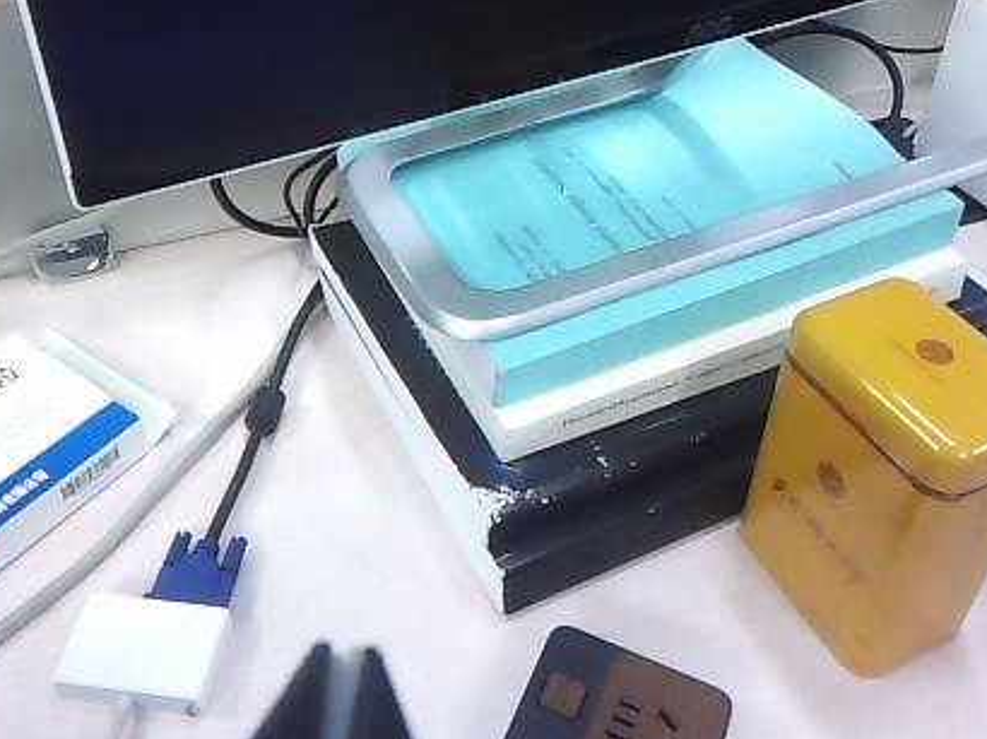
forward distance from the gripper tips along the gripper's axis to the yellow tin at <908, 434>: 22.2 cm.
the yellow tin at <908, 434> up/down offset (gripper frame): 15.7 cm down.
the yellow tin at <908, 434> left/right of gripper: Right.
